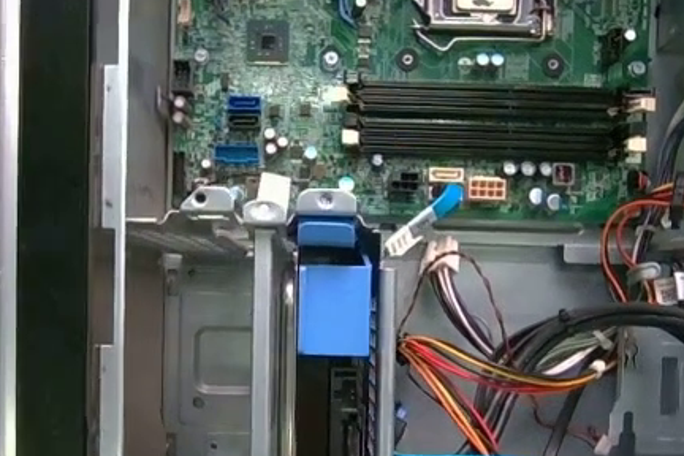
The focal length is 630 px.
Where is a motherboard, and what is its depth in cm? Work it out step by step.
Pixel: (390, 64)
Edge pixels: (173, 72), (648, 72)
Span in pixels = 648 - 173 = 475 px
True span ≈ 24.4 cm
Depth = focal length × true span / span in pixels = 630 × 24.4 / 475 = 32.4 cm
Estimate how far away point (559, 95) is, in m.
0.317
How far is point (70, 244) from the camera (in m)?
0.166
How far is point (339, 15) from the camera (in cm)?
32.0
